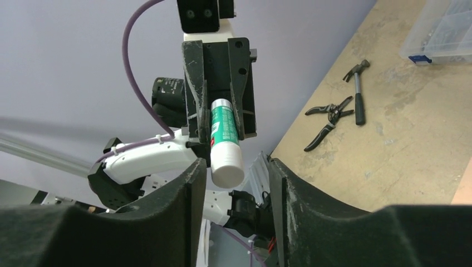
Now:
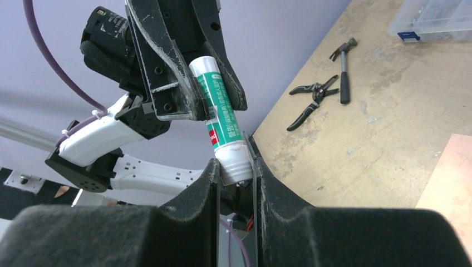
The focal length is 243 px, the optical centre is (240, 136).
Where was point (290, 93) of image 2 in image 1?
[306, 113]
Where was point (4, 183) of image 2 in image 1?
[41, 205]
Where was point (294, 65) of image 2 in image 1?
[309, 86]
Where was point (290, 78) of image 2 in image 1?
[305, 98]
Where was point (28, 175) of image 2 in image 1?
[61, 197]
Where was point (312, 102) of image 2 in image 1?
[328, 123]
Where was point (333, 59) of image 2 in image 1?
[346, 80]
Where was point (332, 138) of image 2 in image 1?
[349, 159]
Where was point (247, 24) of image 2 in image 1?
[261, 50]
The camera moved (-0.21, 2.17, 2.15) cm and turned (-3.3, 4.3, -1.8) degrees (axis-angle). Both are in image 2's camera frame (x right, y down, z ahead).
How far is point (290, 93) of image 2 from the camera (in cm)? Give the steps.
In image 1: (306, 113)
Lens distortion: small
With the camera's turn undone = (306, 113) rotated by (3.3, -4.3, 1.8) degrees = (288, 101)
Parallax in y = 101 - 93 = 8 px, too small to triangulate
Depth ≈ 68.3 cm
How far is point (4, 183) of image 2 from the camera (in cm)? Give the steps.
In image 1: (41, 205)
Lens distortion: small
With the camera's turn undone = (41, 205) rotated by (3.3, -4.3, 1.8) degrees = (10, 187)
Parallax in x = 10 - 4 = 6 px, too small to triangulate
Depth ≈ 98.8 cm
